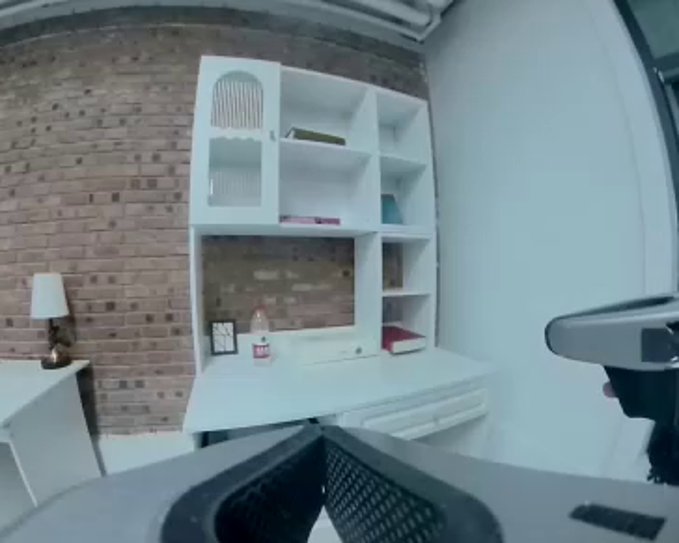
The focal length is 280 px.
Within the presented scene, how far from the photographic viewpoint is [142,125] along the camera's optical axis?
3.387 feet

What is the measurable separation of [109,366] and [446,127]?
2153 mm

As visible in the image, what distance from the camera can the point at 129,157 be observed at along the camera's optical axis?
1.015m

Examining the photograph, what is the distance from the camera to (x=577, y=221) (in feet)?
3.088

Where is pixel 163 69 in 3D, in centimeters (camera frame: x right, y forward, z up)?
(-82.3, 105.5, 98.8)

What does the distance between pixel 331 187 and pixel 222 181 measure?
55.5 cm

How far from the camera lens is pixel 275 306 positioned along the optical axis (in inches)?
50.09

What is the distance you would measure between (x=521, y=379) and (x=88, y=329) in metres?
1.959

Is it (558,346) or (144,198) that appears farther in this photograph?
(144,198)

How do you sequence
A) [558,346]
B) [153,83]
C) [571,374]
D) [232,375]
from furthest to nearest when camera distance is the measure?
[153,83]
[571,374]
[232,375]
[558,346]

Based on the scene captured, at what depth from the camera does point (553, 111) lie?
977mm

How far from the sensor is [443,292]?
1610 mm

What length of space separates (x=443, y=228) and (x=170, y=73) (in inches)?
65.21

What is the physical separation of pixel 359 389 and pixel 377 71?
1.718 metres

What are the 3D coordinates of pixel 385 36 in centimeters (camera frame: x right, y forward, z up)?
(31.2, 153.5, 151.8)

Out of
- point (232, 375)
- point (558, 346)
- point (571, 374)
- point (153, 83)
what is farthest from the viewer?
point (153, 83)

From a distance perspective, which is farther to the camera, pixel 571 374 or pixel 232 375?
pixel 571 374

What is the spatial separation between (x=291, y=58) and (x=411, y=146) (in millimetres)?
792

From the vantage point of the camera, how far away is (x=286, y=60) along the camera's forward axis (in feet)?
4.254

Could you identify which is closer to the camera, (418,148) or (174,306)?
(174,306)

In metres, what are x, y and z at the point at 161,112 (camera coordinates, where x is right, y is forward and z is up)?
(-0.800, 1.064, 0.743)

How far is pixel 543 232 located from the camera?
3.533 ft

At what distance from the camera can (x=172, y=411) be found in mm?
1076
